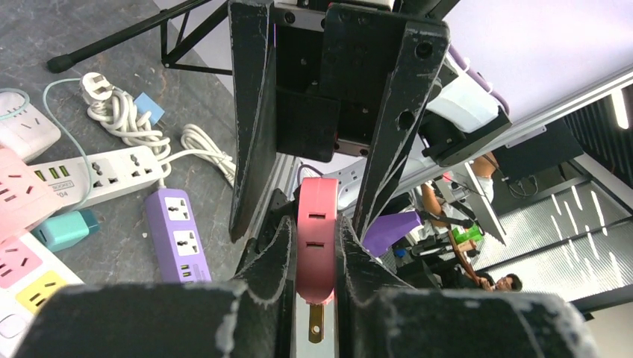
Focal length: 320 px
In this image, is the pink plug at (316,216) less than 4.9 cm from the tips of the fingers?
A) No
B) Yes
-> B
